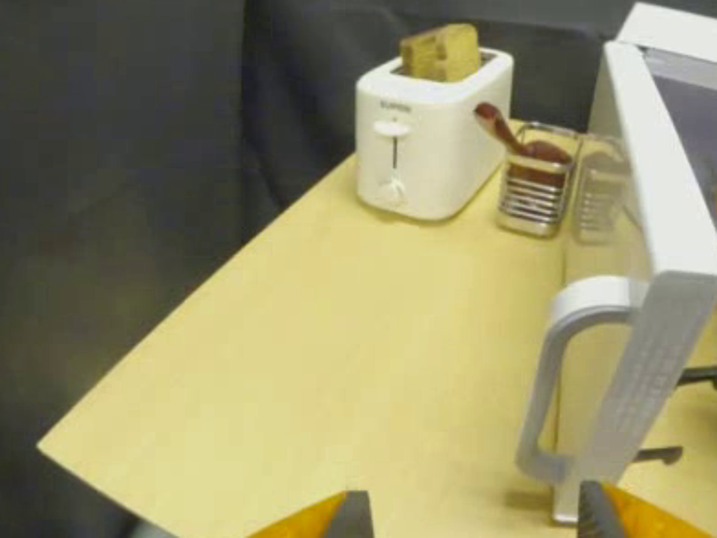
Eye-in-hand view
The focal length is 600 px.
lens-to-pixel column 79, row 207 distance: 77.4 centimetres
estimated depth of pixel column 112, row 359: 90.2 centimetres
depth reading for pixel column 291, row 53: 97.8 centimetres
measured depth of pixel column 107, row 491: 40.2 centimetres
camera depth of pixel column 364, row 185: 67.9 centimetres
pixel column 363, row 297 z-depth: 58.0 centimetres
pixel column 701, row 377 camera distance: 23.9 centimetres
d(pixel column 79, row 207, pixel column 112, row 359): 29.3 centimetres
